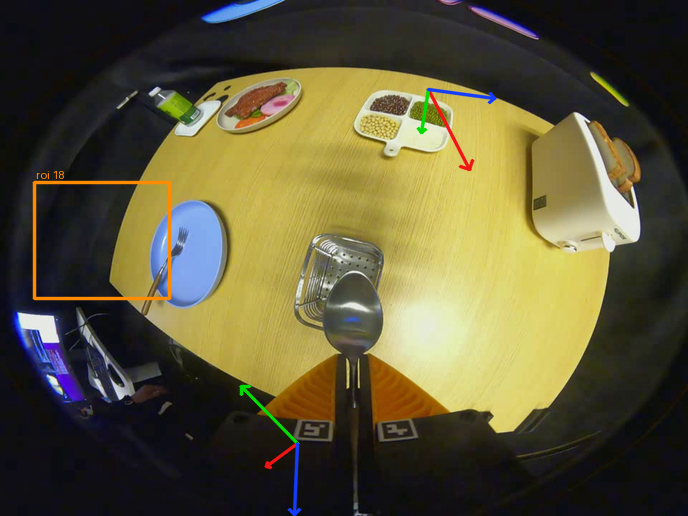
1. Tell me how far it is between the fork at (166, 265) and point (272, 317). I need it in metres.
~0.271 meters.
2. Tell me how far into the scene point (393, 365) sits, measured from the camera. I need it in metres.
~0.290 meters.
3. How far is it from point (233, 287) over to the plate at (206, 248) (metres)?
~0.097 meters.
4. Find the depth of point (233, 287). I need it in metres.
~0.353 meters.
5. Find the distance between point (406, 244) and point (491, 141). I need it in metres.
~0.271 meters.
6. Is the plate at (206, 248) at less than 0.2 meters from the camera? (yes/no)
No.
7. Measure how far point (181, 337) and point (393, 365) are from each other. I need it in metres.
~0.408 meters.
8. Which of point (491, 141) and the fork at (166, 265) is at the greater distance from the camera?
The fork at (166, 265).
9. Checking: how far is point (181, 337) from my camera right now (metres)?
~0.367 meters.
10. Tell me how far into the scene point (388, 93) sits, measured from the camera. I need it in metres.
~0.344 meters.
